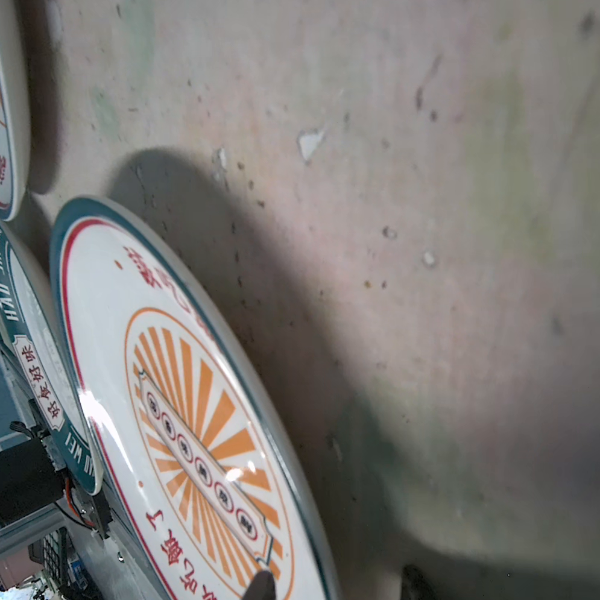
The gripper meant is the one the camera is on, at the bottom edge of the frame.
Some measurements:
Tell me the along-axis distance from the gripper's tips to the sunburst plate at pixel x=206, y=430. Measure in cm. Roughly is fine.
approx. 5 cm
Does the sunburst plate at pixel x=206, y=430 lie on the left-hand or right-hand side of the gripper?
left
